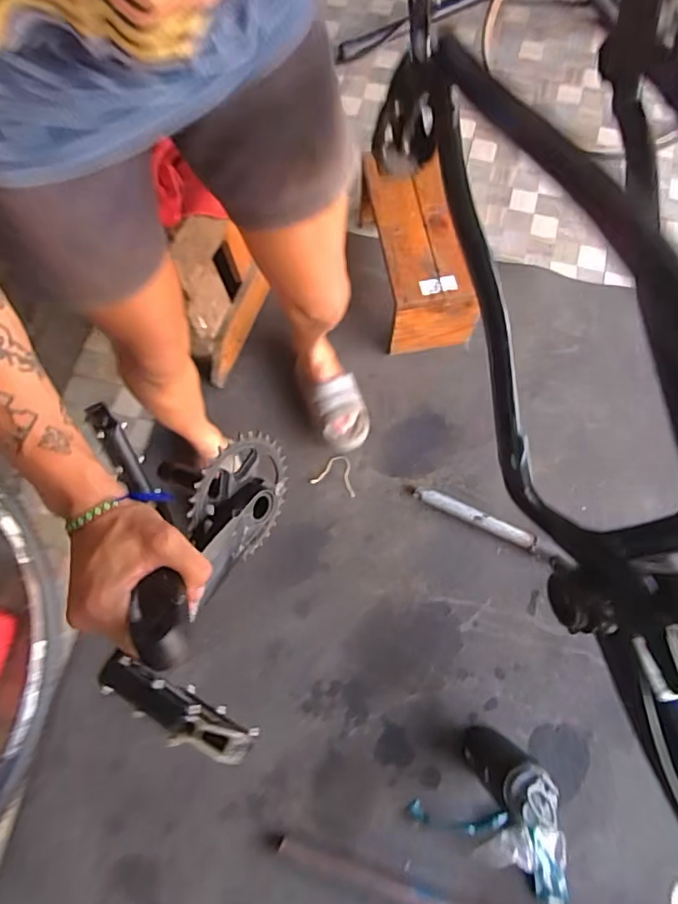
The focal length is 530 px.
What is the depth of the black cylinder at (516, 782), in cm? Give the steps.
Endpoints: (473, 724), (555, 828)
Physical size ~ 21.9 cm
Size in the image = sqrt((555 - 473)**2 + (828 - 724)**2) = 132 px
Depth = focal length * physical size / size in the image = 530 * 21.9 / 132 = 87.9 cm
